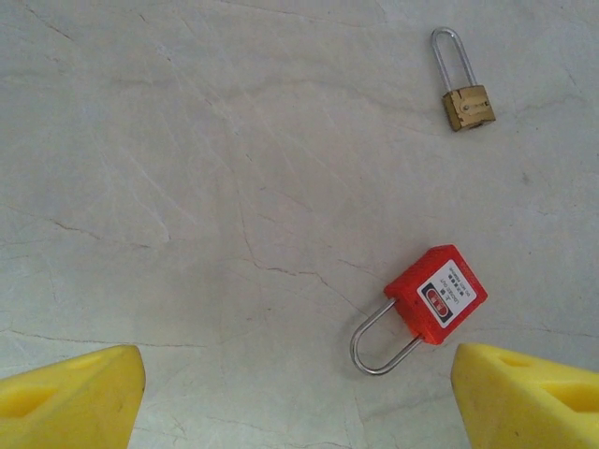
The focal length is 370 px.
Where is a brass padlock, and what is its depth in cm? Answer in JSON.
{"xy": [469, 109], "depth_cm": 23.8}
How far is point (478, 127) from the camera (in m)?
0.25
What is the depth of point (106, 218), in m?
0.19
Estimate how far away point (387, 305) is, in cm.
21.0
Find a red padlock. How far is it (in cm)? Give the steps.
Location: (435, 295)
Opposite edges: (387, 285), (437, 343)
Size in the image = √((437 - 387)² + (343 - 285)²) = 77 px
Real size ≈ 4.1 cm
Depth = focal length × real size / size in the image = 370 × 4.1 / 77 = 19.7 cm
